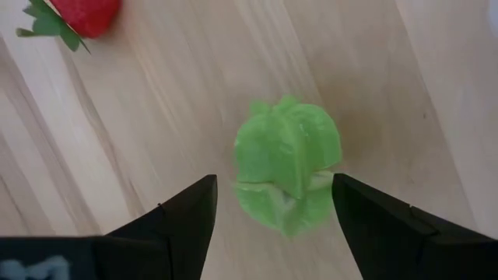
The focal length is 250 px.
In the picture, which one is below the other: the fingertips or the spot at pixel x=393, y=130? In the picture, the fingertips are below the spot at pixel x=393, y=130.
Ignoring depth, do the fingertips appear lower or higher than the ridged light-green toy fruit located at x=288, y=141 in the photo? The fingertips are lower in the photo.
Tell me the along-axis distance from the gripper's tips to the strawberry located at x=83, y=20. 2.2 inches along the approach axis.
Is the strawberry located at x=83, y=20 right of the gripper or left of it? Left, I think.
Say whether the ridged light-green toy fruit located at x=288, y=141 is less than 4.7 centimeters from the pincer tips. yes
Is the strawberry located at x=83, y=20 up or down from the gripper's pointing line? Move the gripper up.
